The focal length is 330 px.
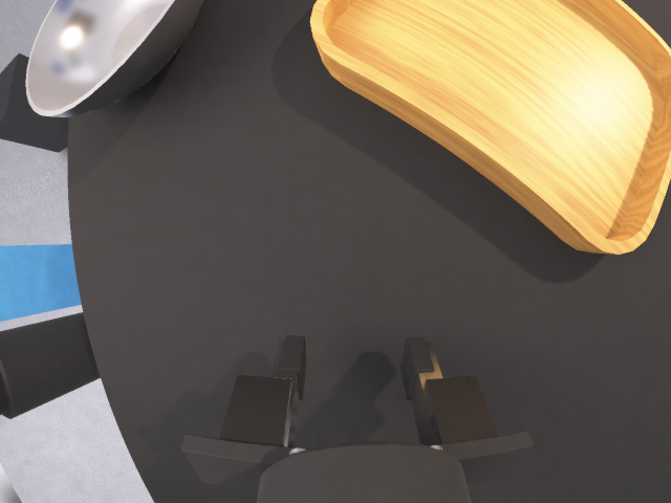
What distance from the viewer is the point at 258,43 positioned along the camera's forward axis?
149 mm

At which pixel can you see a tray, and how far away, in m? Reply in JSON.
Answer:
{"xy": [524, 100], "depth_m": 0.128}

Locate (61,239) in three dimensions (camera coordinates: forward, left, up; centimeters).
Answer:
(128.2, 141.9, 6.2)

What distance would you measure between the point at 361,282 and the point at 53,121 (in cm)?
173.0

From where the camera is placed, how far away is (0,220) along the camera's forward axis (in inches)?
55.45

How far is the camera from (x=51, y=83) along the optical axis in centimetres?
13.6

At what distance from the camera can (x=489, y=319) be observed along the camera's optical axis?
13.7 cm

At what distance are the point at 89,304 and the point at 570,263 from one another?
27.9 cm

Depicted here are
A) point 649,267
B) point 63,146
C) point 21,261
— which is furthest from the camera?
point 63,146

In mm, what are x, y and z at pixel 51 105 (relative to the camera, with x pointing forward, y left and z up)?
(129, 168, 87)

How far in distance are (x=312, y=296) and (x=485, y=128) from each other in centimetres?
11.1

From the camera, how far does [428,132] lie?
13.4 centimetres

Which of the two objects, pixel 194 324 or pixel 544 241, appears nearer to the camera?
pixel 544 241

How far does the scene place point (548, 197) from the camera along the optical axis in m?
0.110

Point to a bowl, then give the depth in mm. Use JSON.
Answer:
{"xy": [98, 46], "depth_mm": 158}

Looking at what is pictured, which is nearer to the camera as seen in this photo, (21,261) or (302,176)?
(302,176)

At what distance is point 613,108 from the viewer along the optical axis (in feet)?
0.390

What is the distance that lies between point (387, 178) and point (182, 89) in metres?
0.125

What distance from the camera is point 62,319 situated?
29.1cm
